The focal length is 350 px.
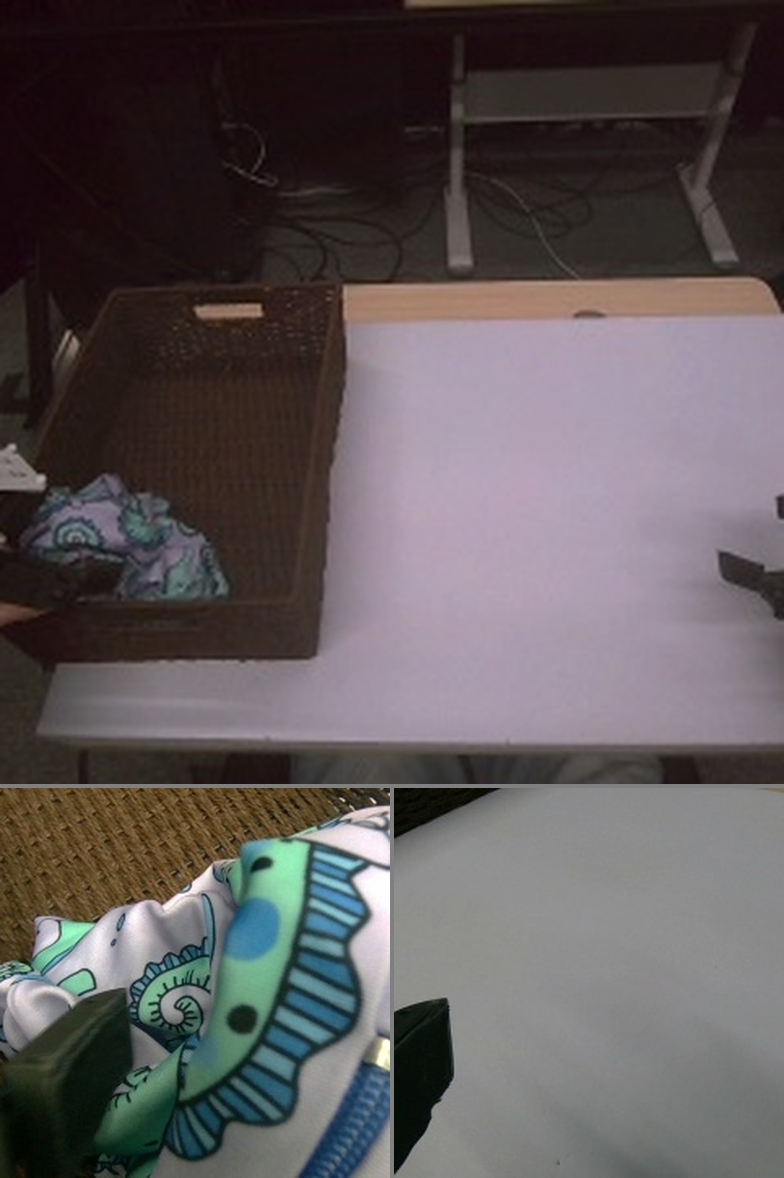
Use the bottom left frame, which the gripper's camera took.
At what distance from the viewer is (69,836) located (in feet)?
0.841

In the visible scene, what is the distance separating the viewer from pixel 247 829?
0.247 meters

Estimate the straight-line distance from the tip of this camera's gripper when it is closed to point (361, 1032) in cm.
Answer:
5.6

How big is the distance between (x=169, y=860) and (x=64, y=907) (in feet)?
0.242

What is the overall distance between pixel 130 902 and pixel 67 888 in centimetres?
4.2

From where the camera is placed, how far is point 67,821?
10.26 inches

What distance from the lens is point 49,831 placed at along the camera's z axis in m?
0.258

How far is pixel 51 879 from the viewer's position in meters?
0.244

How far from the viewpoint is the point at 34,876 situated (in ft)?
0.806

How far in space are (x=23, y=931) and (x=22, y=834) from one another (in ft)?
0.252

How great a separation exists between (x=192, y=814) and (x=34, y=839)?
0.108 meters

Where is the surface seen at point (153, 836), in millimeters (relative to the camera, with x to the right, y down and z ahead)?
(-28, -102, 251)

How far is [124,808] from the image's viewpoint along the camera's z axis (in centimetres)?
26.1

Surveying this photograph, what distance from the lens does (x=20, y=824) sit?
0.262 m

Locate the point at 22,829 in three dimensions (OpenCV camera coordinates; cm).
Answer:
(-11.7, -10.5, 26.1)

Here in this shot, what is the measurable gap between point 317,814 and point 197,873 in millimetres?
102

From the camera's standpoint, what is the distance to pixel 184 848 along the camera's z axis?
0.807 feet

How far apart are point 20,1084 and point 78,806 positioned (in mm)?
251

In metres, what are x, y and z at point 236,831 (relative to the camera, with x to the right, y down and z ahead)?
(0.030, -0.108, 0.248)
